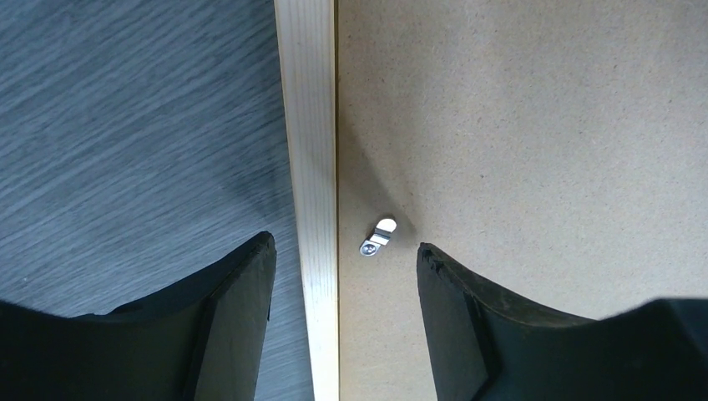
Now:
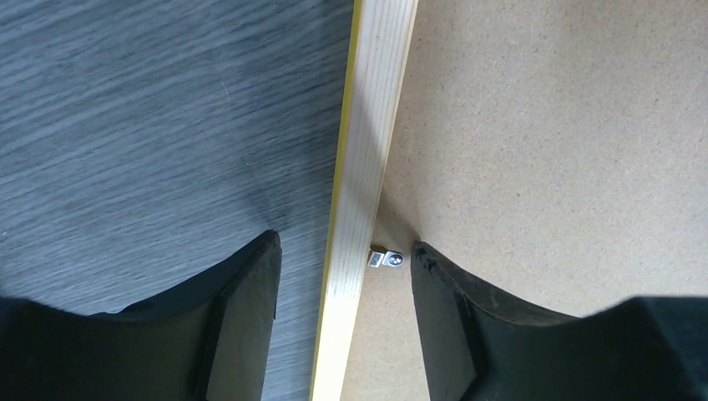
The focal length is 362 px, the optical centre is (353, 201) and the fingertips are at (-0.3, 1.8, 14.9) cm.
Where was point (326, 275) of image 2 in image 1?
[300, 270]
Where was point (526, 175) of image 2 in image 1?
[487, 157]
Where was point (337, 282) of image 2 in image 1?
[312, 277]
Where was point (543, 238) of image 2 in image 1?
[515, 215]
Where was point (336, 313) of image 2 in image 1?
[320, 308]
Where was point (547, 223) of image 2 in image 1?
[517, 200]
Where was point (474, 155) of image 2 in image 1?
[429, 143]
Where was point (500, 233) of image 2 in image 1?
[470, 214]
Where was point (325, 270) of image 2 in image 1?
[299, 266]
